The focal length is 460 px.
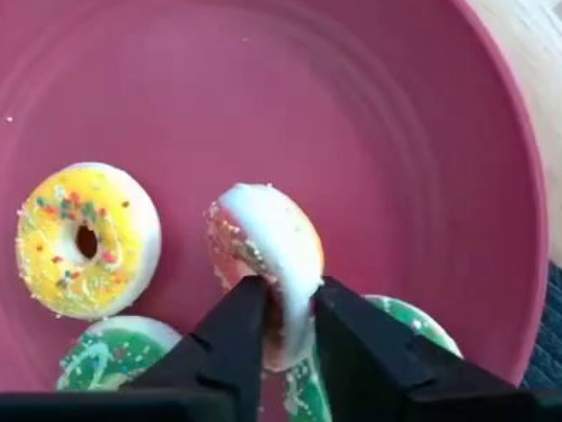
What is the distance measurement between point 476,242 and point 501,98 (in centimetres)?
3.8

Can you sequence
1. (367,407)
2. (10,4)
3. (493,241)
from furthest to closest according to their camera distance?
1. (10,4)
2. (493,241)
3. (367,407)

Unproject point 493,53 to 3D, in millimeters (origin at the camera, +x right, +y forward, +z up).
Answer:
(52, 118, 39)

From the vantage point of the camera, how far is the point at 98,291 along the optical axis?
138 mm

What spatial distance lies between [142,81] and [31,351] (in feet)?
0.337

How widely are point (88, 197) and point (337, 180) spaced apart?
0.078 metres

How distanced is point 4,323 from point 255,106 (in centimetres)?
11.7

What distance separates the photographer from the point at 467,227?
12.8 centimetres

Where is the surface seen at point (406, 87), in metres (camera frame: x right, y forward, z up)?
(0.036, 0.135, 0.036)

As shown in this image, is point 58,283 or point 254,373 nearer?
point 254,373

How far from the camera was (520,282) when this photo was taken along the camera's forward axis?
0.117 m

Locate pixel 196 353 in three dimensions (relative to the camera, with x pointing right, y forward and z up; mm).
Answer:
(-13, 67, -21)

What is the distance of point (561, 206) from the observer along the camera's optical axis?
5.46 inches

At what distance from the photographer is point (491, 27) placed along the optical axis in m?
0.145

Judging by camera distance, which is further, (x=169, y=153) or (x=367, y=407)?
(x=169, y=153)

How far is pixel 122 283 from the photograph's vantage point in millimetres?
137

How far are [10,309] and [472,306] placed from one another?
15.2 centimetres

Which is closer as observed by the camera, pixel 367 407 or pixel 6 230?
pixel 367 407

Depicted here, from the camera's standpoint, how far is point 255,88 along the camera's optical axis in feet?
0.495

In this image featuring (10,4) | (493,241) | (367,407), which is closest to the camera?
(367,407)

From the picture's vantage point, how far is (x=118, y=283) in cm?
13.7

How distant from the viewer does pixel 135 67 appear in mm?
157

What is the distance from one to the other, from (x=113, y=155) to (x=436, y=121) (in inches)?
4.16
